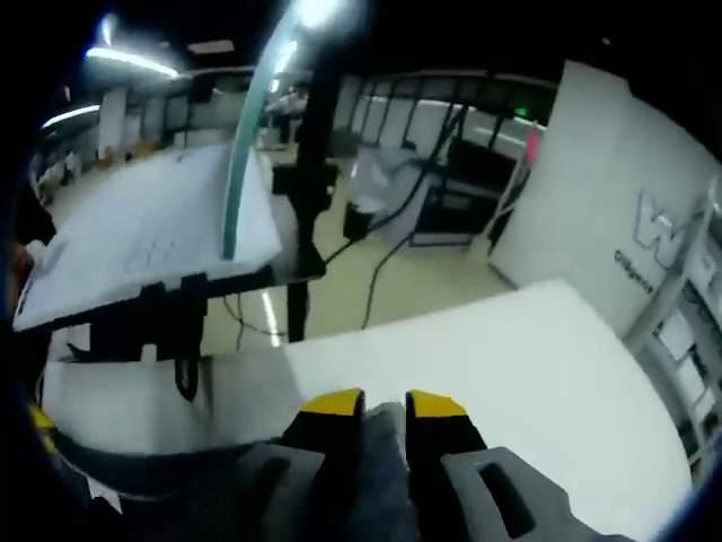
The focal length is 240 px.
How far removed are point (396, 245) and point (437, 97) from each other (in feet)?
10.195

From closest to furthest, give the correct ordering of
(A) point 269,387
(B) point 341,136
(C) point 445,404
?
(C) point 445,404 → (A) point 269,387 → (B) point 341,136

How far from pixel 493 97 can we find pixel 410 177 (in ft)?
7.581

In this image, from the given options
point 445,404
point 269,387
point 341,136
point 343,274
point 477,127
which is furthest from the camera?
point 341,136

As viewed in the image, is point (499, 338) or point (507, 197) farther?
point (507, 197)

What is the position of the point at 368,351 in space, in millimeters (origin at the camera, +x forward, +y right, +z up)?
(242, -7, -73)

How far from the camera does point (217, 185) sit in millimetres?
151

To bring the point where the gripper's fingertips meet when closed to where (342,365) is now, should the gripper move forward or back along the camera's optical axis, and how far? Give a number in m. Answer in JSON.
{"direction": "forward", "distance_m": 0.093}

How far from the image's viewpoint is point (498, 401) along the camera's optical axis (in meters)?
0.223

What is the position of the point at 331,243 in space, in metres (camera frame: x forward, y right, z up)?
(1.948, -0.364, 0.316)

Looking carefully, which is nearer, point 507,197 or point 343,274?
point 343,274

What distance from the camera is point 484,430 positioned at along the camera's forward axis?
0.623 feet

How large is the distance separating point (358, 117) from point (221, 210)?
5.795 meters

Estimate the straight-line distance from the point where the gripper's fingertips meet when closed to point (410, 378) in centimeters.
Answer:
11.1

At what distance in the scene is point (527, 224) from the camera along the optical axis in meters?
1.916

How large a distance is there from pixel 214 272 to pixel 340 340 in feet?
0.547

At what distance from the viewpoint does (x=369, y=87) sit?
13.522 feet

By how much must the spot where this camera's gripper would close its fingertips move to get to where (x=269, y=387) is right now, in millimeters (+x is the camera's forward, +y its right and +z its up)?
(51, -103, -37)

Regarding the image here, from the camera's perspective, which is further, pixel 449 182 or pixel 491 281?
pixel 491 281

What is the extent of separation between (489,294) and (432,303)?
0.665 metres

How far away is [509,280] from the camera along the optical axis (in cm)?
219.1

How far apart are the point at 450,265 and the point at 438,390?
2047 mm

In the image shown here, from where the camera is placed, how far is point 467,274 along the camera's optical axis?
2.109m

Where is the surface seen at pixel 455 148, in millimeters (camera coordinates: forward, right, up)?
(2796, 1095, 1821)

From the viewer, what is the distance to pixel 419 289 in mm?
1743

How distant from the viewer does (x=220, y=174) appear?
0.170 m

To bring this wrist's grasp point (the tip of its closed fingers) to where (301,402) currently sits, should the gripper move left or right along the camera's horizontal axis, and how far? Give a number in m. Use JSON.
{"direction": "left", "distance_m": 0.073}
